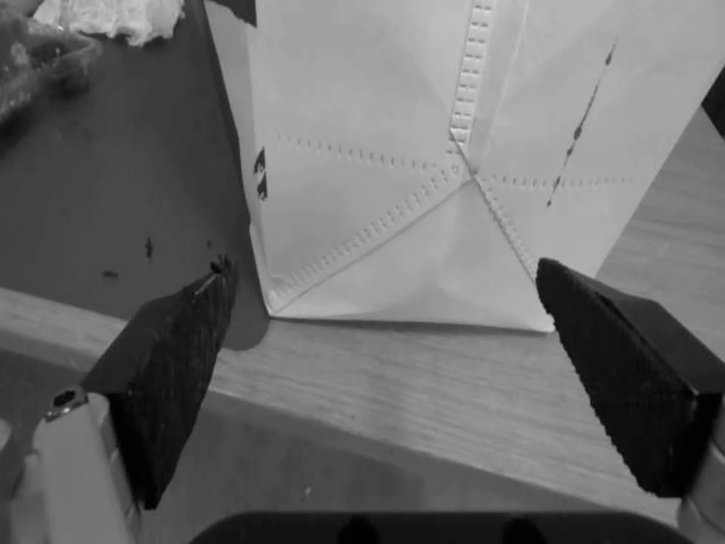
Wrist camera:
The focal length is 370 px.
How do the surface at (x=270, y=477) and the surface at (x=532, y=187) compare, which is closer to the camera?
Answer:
surface at (x=532, y=187)
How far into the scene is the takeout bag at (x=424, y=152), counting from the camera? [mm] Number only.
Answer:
170
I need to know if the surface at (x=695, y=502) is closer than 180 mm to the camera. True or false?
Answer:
true
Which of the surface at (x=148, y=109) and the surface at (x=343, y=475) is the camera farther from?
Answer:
surface at (x=343, y=475)
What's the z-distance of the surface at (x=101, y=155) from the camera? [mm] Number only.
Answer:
311
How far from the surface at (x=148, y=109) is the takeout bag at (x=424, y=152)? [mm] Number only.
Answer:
303
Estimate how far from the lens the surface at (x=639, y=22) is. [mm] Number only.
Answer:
142
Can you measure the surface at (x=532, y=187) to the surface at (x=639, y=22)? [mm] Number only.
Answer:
61
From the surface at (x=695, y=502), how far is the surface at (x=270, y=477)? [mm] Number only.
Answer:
955
